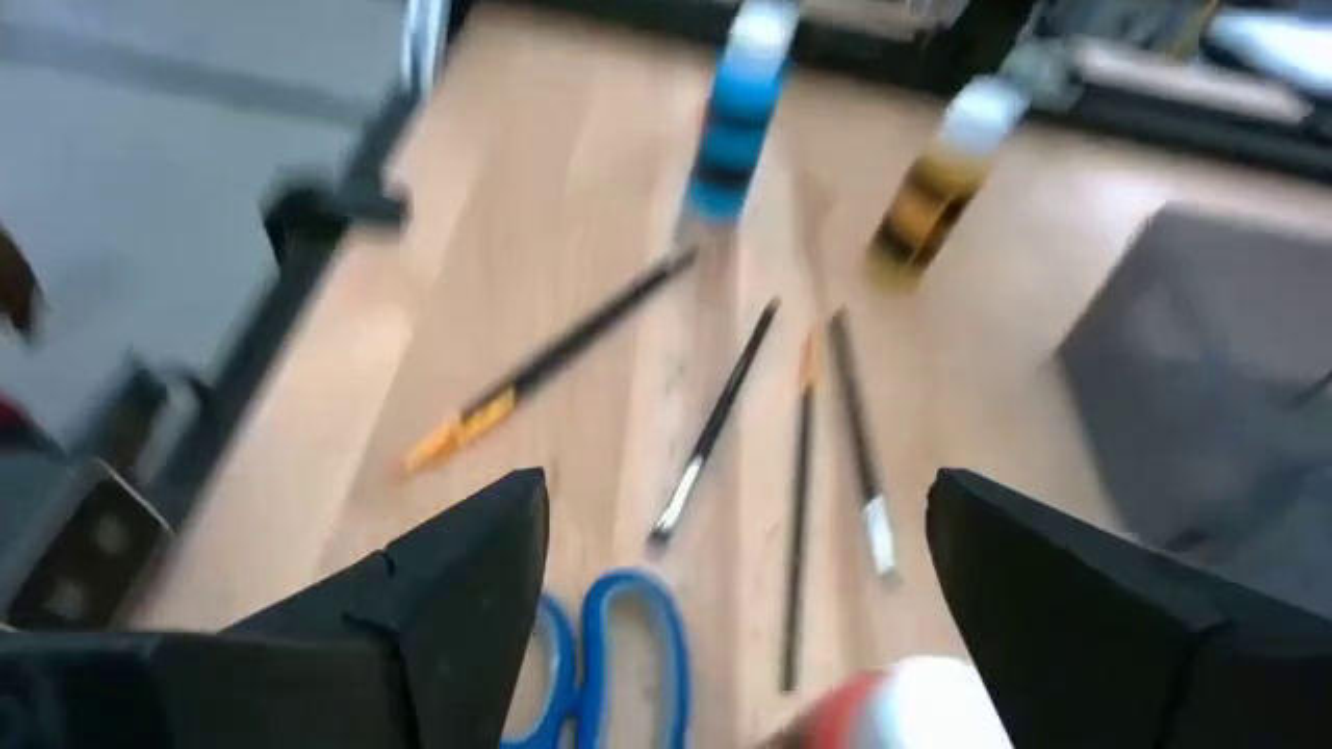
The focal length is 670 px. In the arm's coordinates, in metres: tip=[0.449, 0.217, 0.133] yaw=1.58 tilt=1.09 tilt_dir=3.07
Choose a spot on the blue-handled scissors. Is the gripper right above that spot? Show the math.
Blue-handled scissors: pixel (604, 656)
Spot straight below the gripper: (651, 718)
Error right in the picture ≈ -0.016 m
Error up in the picture ≈ 0.017 m
Picture right, in the arm's axes = (cos(yaw), sin(yaw)) = (cos(1.58), sin(1.58)) = (-0.009, 1.000)
Picture up, in the arm's axes = (-sin(yaw), cos(yaw)) = (-1.000, -0.009)
Move = error right × picture right + error up × picture up = -0.016 × (-0.009, 1.000) + 0.017 × (-1.000, -0.009) = (-0.017, -0.016) m
Target = tip + move = (0.449, 0.217) + (-0.017, -0.016) = (0.432, 0.201) m
Distance to move = √((-0.017)² + (-0.016)²) = 0.023 m
Lined up (within 0.02 m)? 0.023 ≥ 0.02, so no
